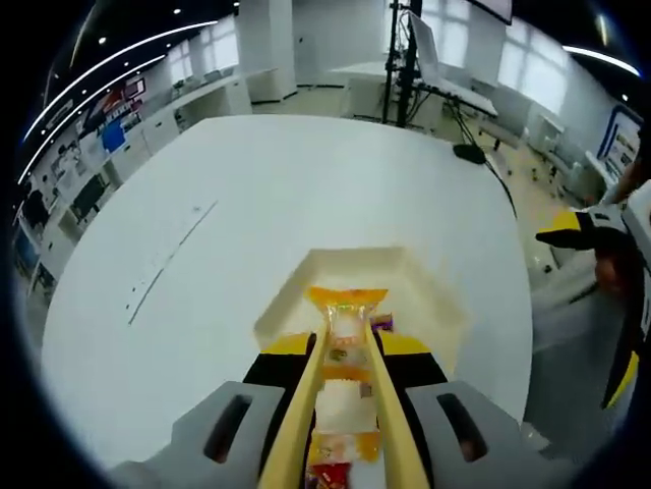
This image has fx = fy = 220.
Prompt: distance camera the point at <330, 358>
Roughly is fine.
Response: Around 12 cm.

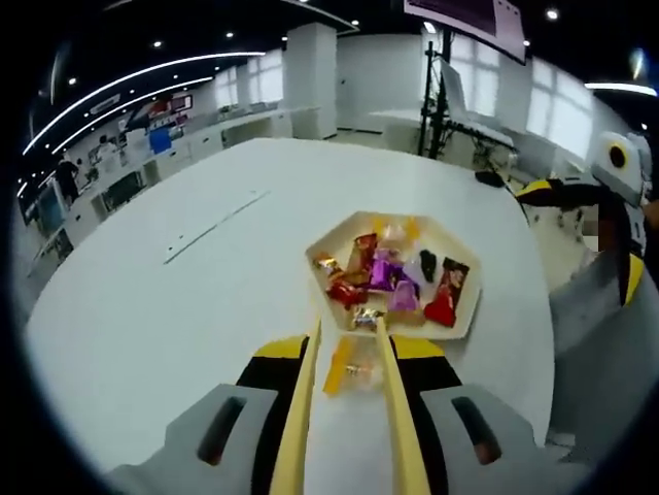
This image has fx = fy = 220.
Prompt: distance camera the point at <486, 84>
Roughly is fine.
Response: Around 262 cm.

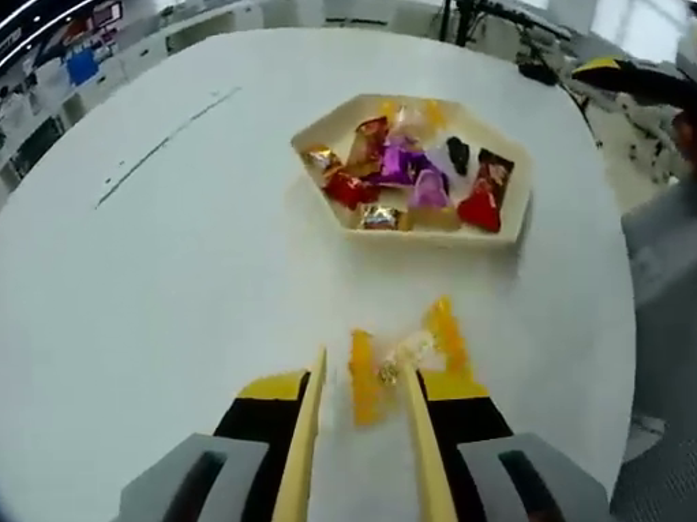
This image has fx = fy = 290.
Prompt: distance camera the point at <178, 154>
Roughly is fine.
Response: Around 29 cm.

